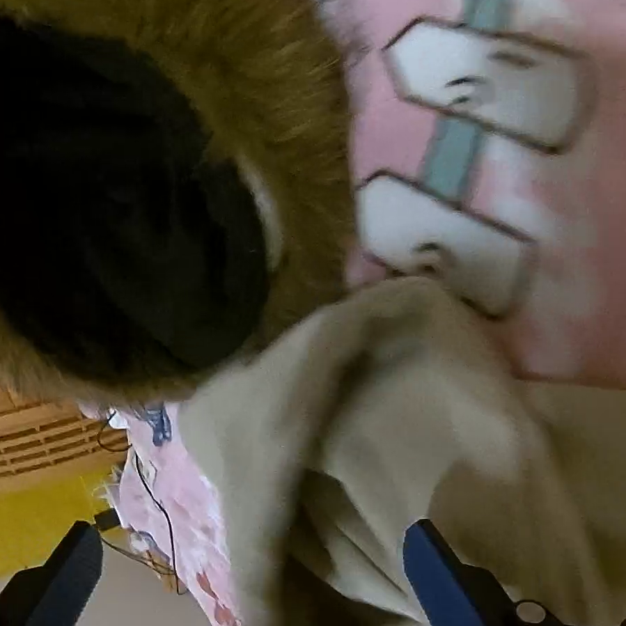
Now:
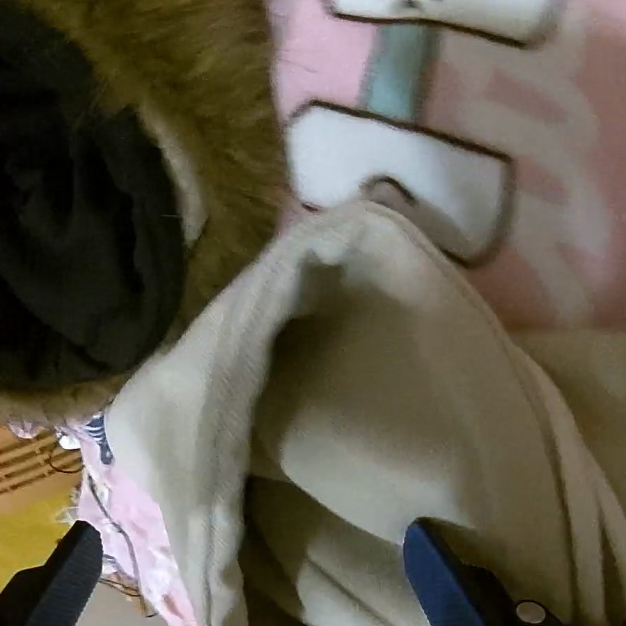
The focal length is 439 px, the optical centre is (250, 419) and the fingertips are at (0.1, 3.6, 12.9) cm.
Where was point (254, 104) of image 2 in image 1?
[334, 166]
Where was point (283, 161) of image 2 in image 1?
[353, 217]
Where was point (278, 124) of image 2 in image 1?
[351, 185]
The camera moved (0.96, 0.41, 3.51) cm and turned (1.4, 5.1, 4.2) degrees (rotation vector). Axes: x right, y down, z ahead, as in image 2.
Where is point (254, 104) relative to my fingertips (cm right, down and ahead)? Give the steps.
Match in image 1: (334, 166)
Lens distortion: too large to triangulate
Estimated depth: about 11.7 cm
Right of the camera: about 0.1 cm
Down from the camera: about -10.4 cm
From the fingertips = (right, down, depth) - fingertips = (0.1, -10.4, 11.7) - (0.1, 3.6, 12.9) = (0.0, -14.0, -1.2) cm
Between the fingers? no
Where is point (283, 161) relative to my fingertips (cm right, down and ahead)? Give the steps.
Match in image 1: (353, 217)
Lens distortion: too large to triangulate
Estimated depth: about 12.3 cm
Right of the camera: about 1.1 cm
Down from the camera: about -8.3 cm
From the fingertips = (right, down, depth) - fingertips = (1.1, -8.3, 12.3) - (0.1, 3.6, 12.9) = (1.0, -11.9, -0.6) cm
Between the fingers? no
